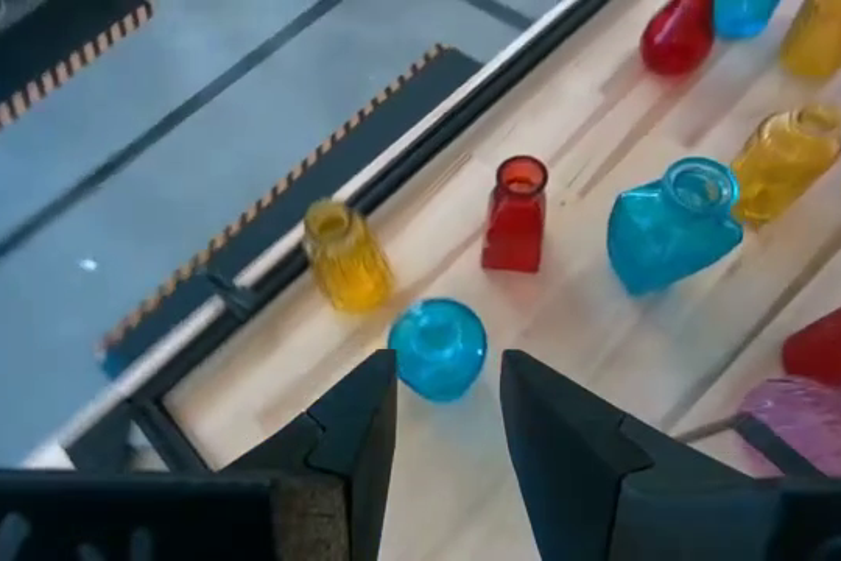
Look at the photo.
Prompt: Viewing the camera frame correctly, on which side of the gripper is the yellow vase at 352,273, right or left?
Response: left

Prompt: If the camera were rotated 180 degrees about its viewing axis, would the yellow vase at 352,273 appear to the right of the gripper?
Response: yes

